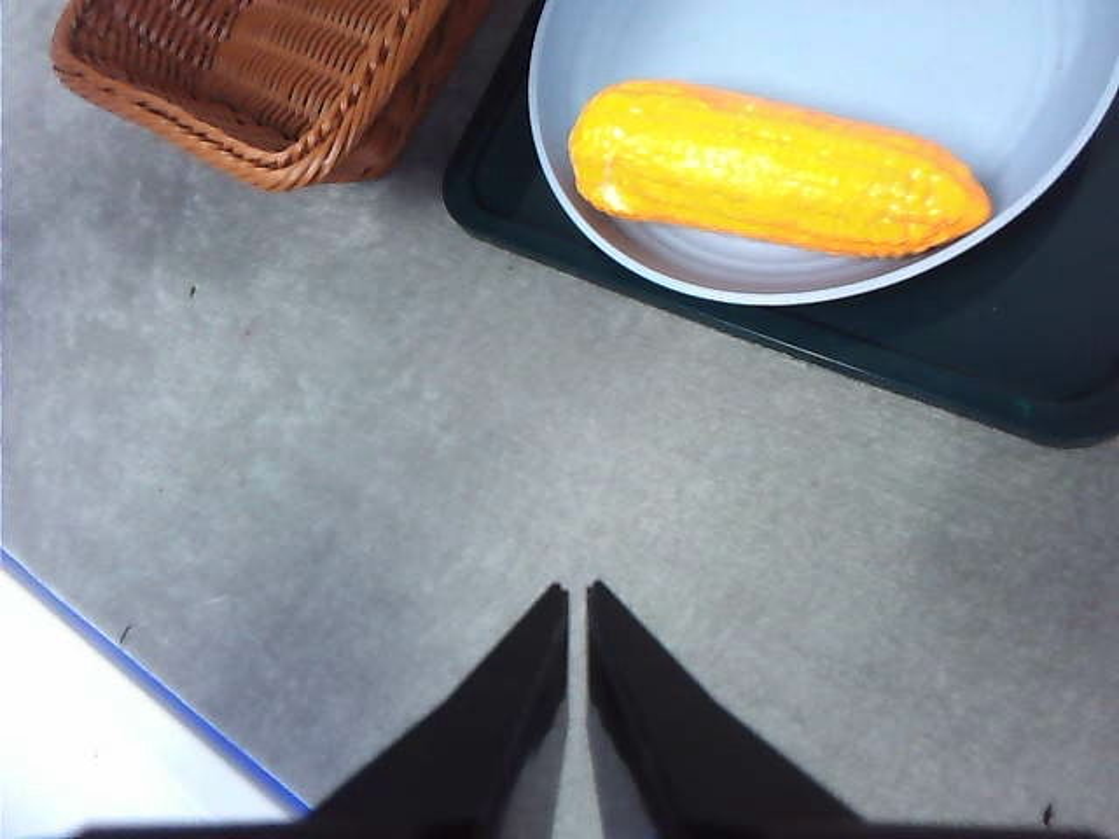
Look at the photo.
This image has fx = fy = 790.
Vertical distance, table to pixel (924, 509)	0.00 m
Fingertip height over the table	0.15 m
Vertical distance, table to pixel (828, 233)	0.03 m
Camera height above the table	0.27 m
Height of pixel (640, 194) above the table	0.04 m
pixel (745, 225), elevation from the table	0.03 m
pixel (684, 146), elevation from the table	0.05 m
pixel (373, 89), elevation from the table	0.06 m
